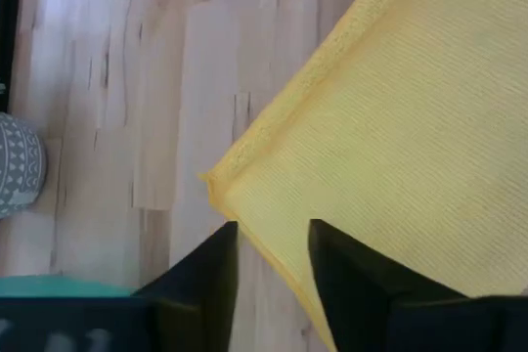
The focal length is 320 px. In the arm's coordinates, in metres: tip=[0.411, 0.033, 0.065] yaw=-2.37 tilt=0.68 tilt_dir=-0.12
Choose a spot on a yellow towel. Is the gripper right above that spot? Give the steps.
Yellow towel: at (394, 148)
Spot straight below the gripper: (319, 232)
Offset right in the picture ~ 0.040 m
Offset up in the picture ~ 0.041 m
Picture right, in the arm's axes = (cos(yaw), sin(yaw)) = (cos(-2.37), sin(-2.37)) = (-0.717, -0.697)
Picture up, in the arm's axes = (-sin(yaw), cos(yaw)) = (0.697, -0.717)
Move = offset right * picture right + offset up * picture up = 0.040 * (-0.717, -0.697) + 0.041 * (0.697, -0.717) = (0.000, -0.057) m
Goal = tip + move = (0.411, 0.033) + (0.000, -0.057) = (0.411, -0.024) m
Distance to move = sqrt(0.000**2 + (-0.057)**2) = 0.057 m
Lined up (within 0.02 m)? 0.057 >= 0.02, so no
